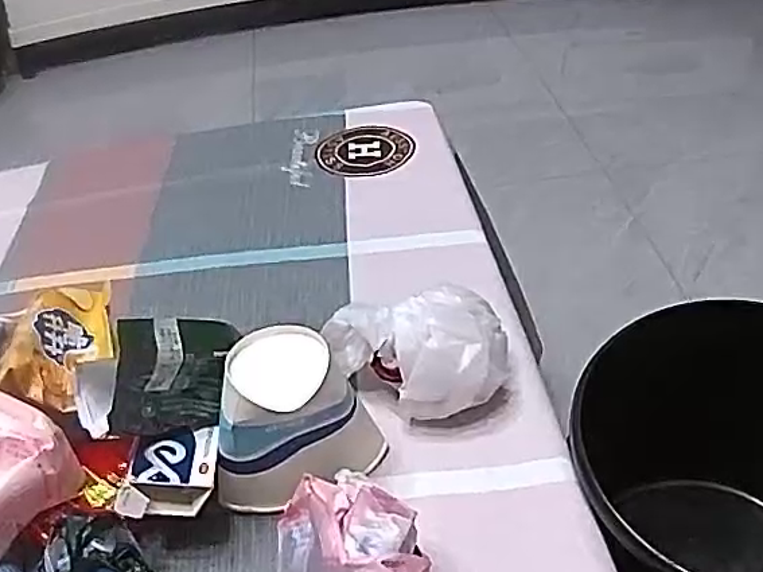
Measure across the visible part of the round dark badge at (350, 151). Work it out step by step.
Real size ≈ 8.4 cm
Edge pixels: (315, 151), (413, 151)
Apparent size = 413 - 315 = 98 px
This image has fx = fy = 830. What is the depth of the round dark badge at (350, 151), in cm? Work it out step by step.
Distance from the camera = focal length · real size / apparent size = 830 · 8.4 / 98 = 71.1 cm
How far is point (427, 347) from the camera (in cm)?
42.9
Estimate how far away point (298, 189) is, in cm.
63.9
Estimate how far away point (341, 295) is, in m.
0.543
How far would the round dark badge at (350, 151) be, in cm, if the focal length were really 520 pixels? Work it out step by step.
Distance from the camera = focal length · real size / apparent size = 520 · 8.4 / 98 = 44.6 cm
